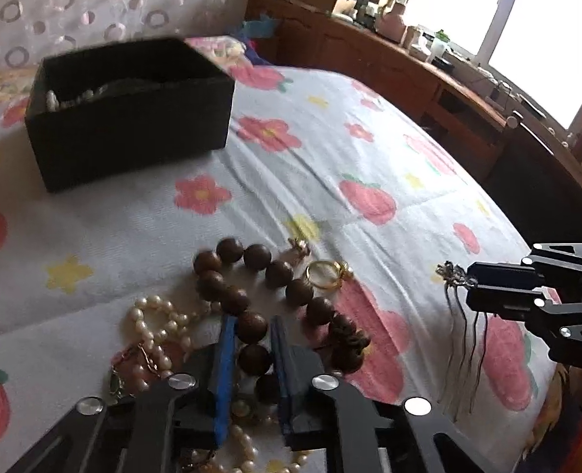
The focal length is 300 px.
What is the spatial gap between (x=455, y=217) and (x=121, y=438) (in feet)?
0.950

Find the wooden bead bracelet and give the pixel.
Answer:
[278, 302]

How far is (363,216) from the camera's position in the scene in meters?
0.207

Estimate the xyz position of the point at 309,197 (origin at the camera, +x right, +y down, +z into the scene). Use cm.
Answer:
(1.3, -2.6, 20.4)

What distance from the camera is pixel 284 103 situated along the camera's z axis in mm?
294

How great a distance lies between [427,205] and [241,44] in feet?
4.156

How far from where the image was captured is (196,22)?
5.208ft

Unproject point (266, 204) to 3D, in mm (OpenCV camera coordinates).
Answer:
(-15, -20, 187)

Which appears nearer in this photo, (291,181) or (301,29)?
(291,181)

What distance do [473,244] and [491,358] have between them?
108mm

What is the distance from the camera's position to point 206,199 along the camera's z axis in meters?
0.175

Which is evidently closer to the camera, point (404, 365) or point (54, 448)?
point (54, 448)

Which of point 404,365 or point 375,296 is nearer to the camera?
point 404,365

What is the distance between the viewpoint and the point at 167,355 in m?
0.110

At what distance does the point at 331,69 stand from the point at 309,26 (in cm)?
31.8

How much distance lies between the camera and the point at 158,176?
0.580ft

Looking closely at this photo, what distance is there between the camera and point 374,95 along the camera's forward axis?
40.9 centimetres

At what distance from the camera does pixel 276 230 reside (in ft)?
0.574
